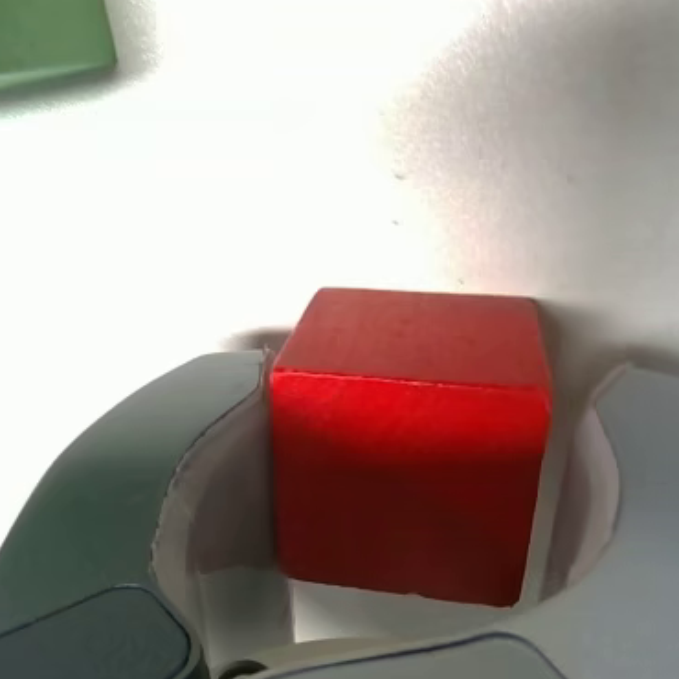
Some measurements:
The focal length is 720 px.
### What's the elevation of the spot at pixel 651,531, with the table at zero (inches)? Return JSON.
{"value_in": 2.6}

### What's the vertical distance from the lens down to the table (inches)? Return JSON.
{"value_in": 5.2}

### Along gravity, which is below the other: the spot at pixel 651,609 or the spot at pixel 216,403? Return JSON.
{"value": "spot at pixel 216,403"}

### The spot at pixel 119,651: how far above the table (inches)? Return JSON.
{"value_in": 3.5}

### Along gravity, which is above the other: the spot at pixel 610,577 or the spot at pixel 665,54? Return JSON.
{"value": "spot at pixel 610,577"}

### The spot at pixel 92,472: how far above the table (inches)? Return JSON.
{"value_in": 2.5}

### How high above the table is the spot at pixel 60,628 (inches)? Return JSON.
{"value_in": 3.4}

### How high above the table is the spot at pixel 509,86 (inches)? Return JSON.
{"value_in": 0.0}

